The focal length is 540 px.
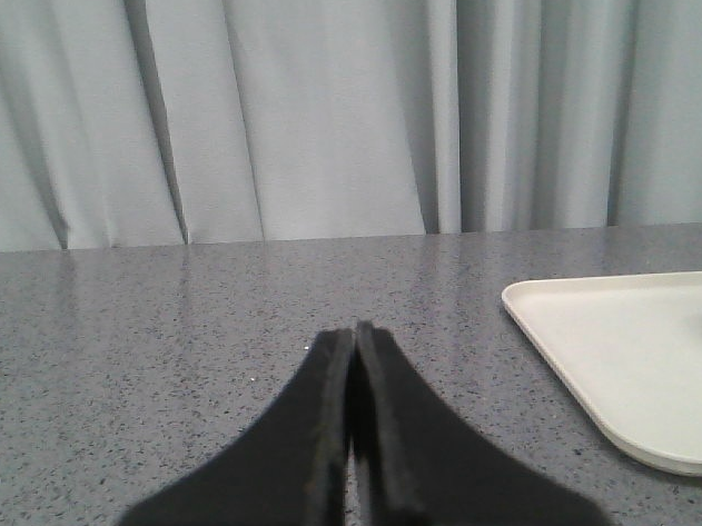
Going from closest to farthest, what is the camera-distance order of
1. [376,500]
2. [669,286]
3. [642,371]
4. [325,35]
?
[376,500] → [642,371] → [669,286] → [325,35]

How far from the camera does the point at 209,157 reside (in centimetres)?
59.4

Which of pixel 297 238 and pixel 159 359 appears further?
pixel 297 238

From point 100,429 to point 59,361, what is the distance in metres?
0.101

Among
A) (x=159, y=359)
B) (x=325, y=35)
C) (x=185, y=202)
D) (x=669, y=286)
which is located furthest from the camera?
(x=185, y=202)

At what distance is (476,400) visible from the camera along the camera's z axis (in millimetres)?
309

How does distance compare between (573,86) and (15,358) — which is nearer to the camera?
(15,358)

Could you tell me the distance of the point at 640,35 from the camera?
0.611 m

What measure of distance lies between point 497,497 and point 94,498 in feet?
0.795

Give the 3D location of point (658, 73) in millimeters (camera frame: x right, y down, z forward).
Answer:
(348, -215, 614)

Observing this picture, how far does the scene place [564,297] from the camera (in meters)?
0.434

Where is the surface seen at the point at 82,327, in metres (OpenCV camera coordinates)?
(-0.207, 0.049, 0.427)

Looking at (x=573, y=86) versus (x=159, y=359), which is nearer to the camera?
(x=159, y=359)

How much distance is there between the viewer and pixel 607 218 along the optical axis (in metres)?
0.676

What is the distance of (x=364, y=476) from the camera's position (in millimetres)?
95

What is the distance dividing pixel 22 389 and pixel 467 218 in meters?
0.494

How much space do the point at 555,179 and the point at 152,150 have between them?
1.528 feet

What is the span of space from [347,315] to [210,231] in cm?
26.6

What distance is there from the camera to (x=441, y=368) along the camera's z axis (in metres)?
0.344

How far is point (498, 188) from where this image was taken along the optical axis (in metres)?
0.639

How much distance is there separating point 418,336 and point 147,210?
37.7cm

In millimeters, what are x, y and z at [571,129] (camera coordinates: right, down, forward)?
(252, -153, 621)

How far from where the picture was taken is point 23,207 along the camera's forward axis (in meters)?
0.616
